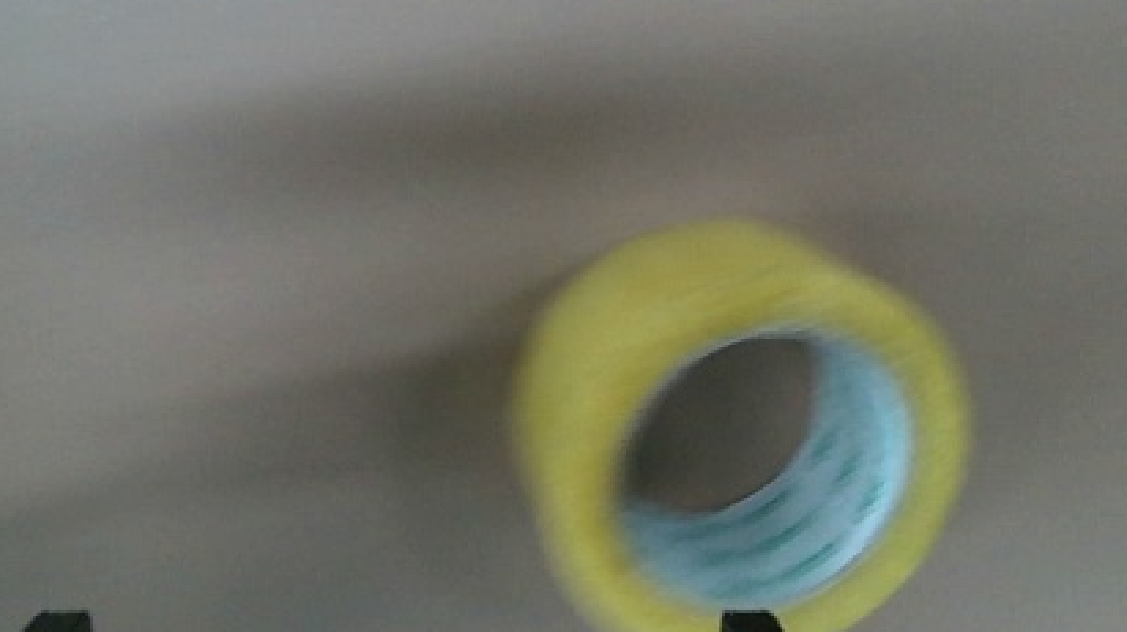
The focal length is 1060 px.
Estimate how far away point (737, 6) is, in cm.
27.9
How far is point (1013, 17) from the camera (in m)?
0.291
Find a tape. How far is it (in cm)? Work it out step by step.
Position in the image: (830, 537)
Edges: (531, 489), (961, 382)
Size in the image = √((961 − 531)² + (489 − 382)²) = 443 px
Real size ≈ 11.3 cm
Depth = focal length × real size ÷ size in the image = 1060 × 11.3 ÷ 443 = 27.0 cm
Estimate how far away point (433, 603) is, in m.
0.310
